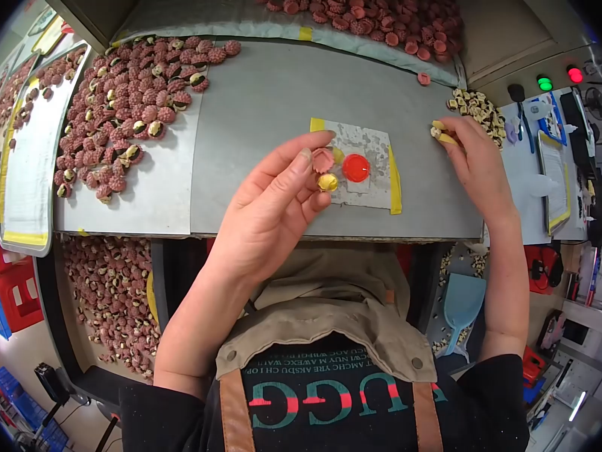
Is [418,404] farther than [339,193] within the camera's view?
No

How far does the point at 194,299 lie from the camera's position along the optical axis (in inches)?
7.85

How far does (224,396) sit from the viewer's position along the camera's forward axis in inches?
6.00

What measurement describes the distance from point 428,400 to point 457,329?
2.227 ft

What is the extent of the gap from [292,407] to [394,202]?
0.758 ft

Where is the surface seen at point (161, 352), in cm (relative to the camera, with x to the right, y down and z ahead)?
(-17.5, 15.8, 21.9)

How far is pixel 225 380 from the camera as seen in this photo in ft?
0.547

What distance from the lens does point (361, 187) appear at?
240mm

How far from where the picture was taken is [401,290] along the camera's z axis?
0.403m

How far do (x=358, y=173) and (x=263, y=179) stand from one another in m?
0.105

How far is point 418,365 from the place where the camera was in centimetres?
16.4

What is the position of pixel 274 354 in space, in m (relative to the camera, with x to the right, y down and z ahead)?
(-0.025, 0.122, 0.195)

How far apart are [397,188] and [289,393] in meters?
0.238

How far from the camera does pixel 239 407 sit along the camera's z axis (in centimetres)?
14.3

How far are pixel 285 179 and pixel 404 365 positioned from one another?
190 millimetres

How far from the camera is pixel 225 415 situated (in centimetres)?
13.6

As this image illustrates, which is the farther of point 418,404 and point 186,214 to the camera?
point 186,214

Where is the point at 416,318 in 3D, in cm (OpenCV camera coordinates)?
(31.1, 24.5, 52.6)

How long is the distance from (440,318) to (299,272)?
61.7 cm

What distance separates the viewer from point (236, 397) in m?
0.150
